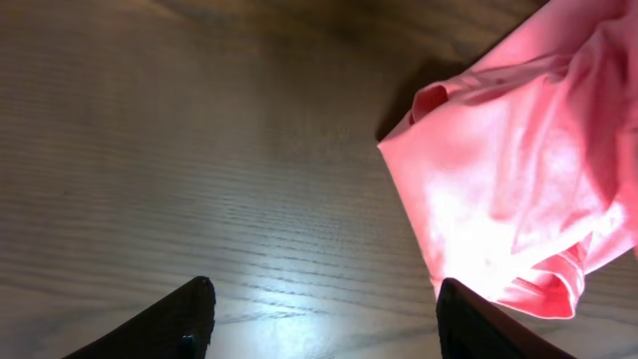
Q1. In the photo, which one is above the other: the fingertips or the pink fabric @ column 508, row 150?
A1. The pink fabric @ column 508, row 150

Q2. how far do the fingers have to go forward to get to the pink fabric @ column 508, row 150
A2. 11.5cm

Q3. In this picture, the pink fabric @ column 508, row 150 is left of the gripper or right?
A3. Right

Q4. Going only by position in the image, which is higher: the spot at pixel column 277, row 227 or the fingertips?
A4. The spot at pixel column 277, row 227

